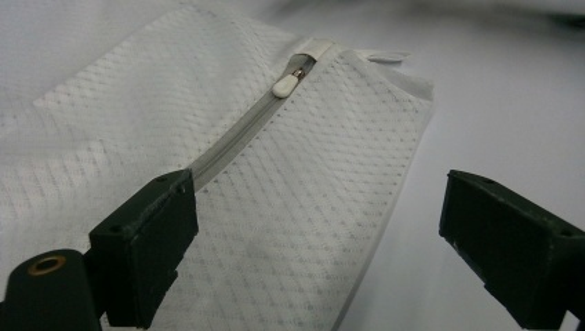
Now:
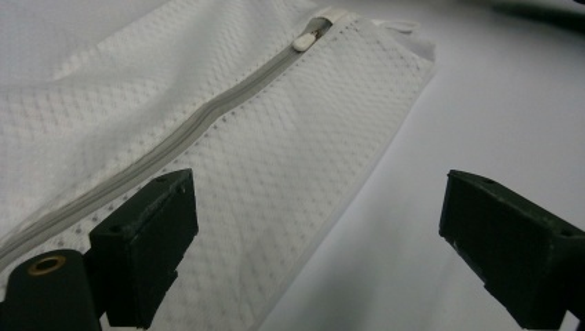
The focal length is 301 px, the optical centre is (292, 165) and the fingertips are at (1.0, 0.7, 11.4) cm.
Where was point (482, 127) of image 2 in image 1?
[486, 155]
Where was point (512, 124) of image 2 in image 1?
[515, 147]
